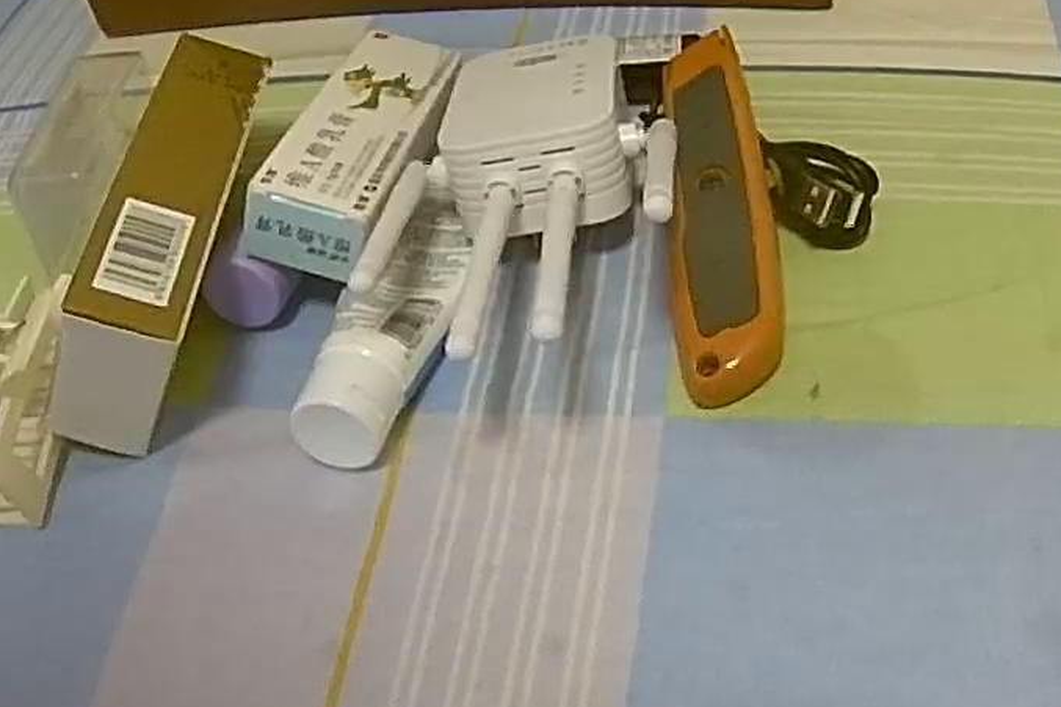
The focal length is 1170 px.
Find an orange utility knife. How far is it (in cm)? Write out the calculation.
Pixel: (729, 289)
Endpoints: (671, 221), (773, 214)
Apparent size = sqrt((773 - 671)**2 + (221 - 214)**2) = 102 px
Actual size ~ 3.1 cm
Distance = focal length * actual size / apparent size = 1170 * 3.1 / 102 = 35.6 cm
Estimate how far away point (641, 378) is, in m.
0.347
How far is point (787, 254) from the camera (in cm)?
36.9
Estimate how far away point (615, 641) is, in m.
0.298
